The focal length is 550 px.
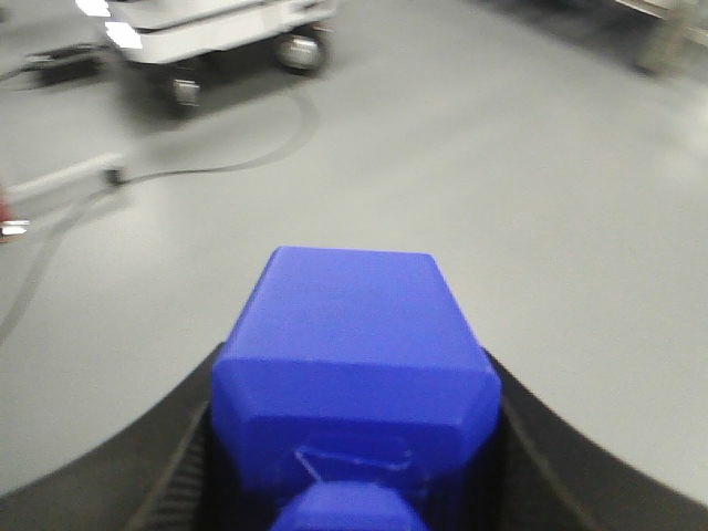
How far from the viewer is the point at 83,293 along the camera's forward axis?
1342 mm

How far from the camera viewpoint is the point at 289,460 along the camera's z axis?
84 millimetres

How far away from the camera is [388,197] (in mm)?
1642

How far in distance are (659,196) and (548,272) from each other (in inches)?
21.58

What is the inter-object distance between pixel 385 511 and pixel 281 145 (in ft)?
5.801

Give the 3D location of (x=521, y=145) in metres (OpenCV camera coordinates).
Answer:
(0.568, -0.341, 1.862)

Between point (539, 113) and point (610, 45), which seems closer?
point (539, 113)

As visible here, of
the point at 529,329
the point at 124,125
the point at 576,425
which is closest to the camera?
the point at 576,425

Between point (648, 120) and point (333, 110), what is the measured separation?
3.766 ft

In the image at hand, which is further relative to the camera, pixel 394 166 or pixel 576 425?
pixel 394 166

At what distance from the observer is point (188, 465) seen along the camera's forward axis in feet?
0.264

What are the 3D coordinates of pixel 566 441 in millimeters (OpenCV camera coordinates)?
(33, 31, 86)

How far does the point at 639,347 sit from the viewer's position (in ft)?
4.322

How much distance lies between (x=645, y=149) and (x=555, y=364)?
1.006 meters

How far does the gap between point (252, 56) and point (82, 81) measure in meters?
0.624

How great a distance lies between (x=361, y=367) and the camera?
9.1cm

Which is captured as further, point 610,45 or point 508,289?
point 610,45

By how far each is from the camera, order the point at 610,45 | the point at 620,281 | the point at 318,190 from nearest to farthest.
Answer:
the point at 620,281 < the point at 318,190 < the point at 610,45

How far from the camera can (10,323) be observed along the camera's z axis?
4.177 feet

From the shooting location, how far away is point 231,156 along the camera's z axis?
173.6 cm

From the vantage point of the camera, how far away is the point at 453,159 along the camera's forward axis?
5.865 feet

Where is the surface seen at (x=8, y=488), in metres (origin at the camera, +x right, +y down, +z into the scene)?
(-0.651, 0.458, 1.035)

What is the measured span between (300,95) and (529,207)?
0.910 m
